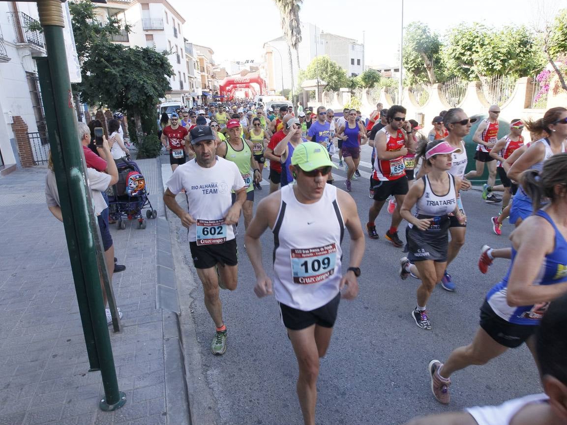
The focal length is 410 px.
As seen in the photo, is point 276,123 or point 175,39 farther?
point 175,39

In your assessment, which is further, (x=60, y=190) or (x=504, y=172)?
(x=504, y=172)

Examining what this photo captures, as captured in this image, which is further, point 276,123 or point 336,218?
point 276,123

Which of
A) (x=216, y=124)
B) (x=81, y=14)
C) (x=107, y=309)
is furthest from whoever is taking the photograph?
(x=81, y=14)

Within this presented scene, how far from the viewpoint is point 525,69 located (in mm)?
20483

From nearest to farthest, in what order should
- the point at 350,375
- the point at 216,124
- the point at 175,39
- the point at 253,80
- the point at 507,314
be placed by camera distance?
the point at 507,314, the point at 350,375, the point at 216,124, the point at 253,80, the point at 175,39

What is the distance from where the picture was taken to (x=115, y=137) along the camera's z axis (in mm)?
7483

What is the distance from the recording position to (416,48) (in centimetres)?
3186

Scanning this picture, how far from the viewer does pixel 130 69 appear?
580 inches

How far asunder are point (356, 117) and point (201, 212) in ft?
23.4

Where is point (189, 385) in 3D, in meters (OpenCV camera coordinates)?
(-0.75, 1.39, 3.34)

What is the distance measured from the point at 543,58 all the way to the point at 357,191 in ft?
46.6

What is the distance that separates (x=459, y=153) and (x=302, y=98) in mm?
45862

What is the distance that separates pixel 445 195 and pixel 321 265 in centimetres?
197

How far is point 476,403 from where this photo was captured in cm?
294

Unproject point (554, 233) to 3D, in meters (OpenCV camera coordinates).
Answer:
(1.42, 0.11, 2.17)

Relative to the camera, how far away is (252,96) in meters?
45.5

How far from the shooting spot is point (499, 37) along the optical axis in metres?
19.5

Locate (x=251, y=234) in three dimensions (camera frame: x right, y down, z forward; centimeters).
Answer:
(-22, 15, 284)

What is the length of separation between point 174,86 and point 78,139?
181 feet

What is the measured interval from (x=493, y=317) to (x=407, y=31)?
3399 cm

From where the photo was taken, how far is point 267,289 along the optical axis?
265 centimetres

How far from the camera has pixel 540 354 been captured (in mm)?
941
